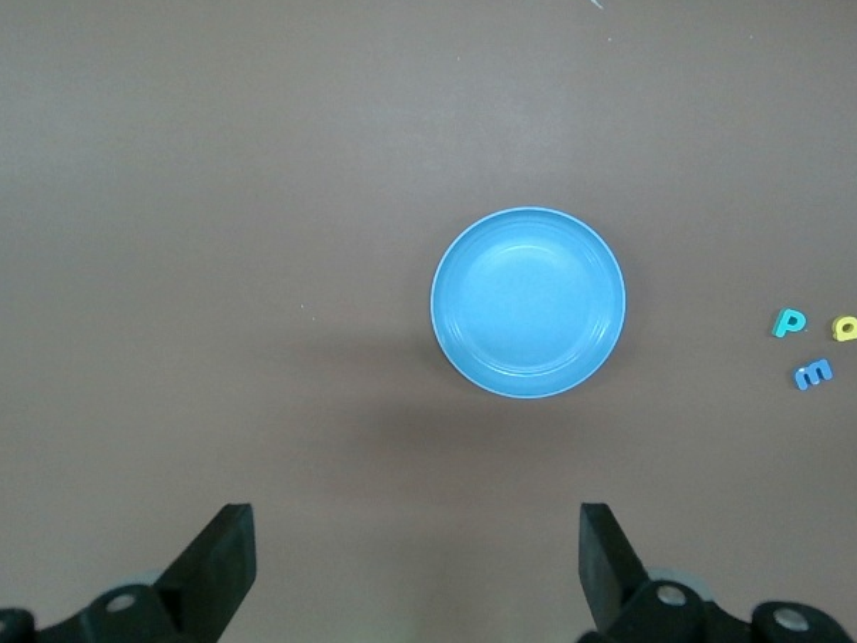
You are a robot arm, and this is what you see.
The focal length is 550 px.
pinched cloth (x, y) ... pinched cloth not visible
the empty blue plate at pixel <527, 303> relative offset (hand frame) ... right: 3.4 inches, then up: 1.2 inches, then forward: 16.5 inches
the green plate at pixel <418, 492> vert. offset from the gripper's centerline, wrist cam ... no green plate in this image
